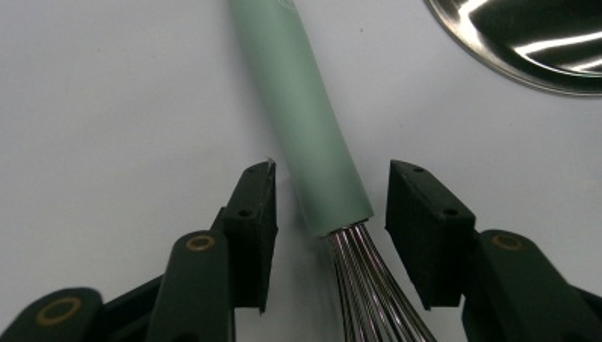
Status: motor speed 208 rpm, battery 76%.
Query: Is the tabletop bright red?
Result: White
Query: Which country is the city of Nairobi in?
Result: Nairobi is in Kenya.
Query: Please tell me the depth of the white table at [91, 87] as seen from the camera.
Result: The white table at [91, 87] lies at roughly 13.2 cm from the camera.
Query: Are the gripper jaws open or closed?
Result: Open
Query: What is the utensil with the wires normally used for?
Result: Beating or mixing food
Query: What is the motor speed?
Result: The motor speed is 208 rpm.
